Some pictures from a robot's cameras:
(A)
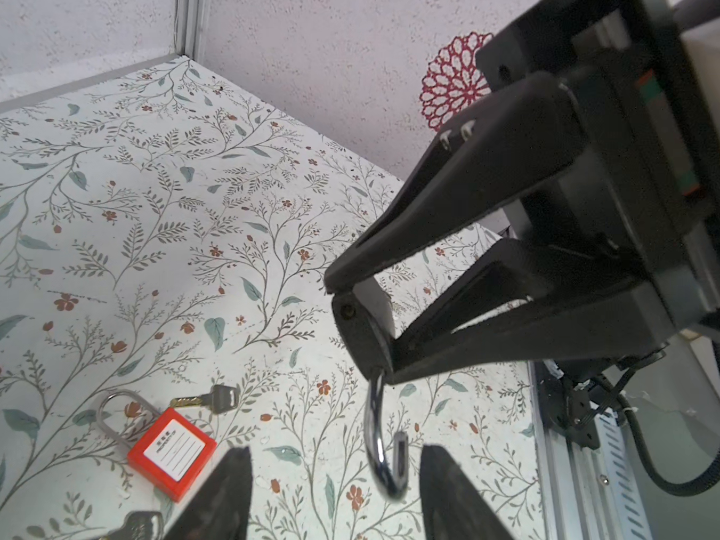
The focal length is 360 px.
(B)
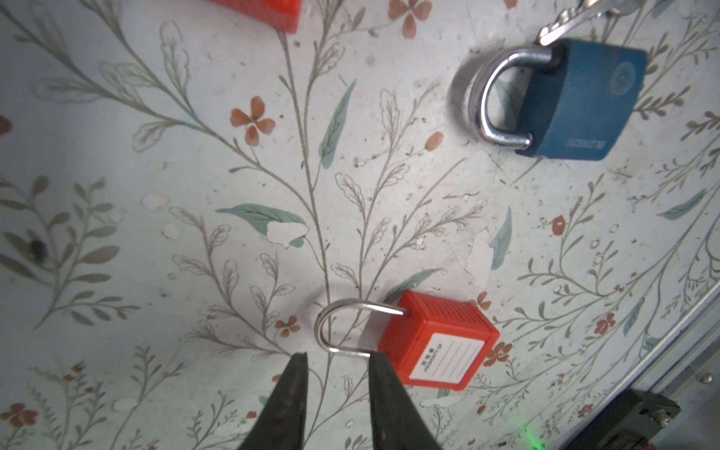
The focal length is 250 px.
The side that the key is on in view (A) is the left.
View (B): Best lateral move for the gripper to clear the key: left.
